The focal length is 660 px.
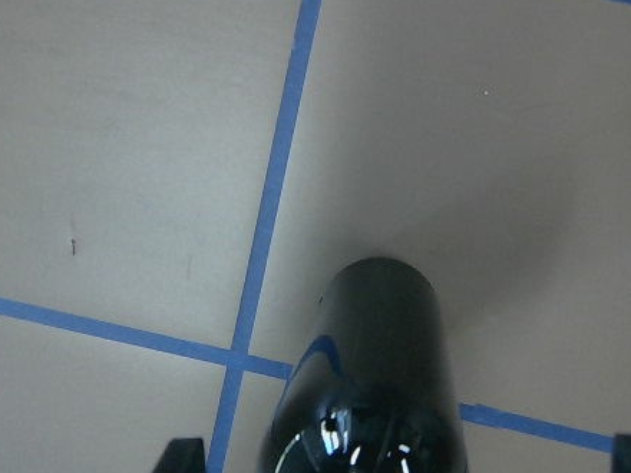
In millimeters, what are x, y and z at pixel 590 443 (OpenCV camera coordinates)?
(156, 118, 375)

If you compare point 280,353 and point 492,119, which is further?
point 280,353

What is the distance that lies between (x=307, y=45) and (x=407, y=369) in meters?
0.188

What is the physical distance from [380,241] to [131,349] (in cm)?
15.7

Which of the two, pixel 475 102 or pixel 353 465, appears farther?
pixel 475 102

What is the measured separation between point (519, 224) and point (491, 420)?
4.53 inches

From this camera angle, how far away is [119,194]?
37.1 centimetres

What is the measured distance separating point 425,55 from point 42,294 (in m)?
0.252

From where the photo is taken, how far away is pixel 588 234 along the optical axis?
34.9 centimetres

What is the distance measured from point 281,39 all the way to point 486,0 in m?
0.106

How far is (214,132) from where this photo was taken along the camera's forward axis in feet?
1.175

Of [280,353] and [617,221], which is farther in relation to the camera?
[280,353]

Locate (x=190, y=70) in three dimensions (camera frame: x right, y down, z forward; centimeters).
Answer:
(-6.6, -8.7, 35.2)

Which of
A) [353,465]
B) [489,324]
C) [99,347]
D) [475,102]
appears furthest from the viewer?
[99,347]

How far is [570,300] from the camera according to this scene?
1.175ft

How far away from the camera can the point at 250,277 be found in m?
0.374

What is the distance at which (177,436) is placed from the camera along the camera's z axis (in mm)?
402

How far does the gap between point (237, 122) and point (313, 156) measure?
44mm

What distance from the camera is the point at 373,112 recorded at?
0.347m

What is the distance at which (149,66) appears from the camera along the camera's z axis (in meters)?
0.354

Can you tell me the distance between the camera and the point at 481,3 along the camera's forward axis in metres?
0.329

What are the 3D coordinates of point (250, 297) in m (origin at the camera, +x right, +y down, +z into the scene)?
(-0.036, 0.034, 0.376)

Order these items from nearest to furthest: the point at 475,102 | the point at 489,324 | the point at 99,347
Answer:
the point at 475,102
the point at 489,324
the point at 99,347
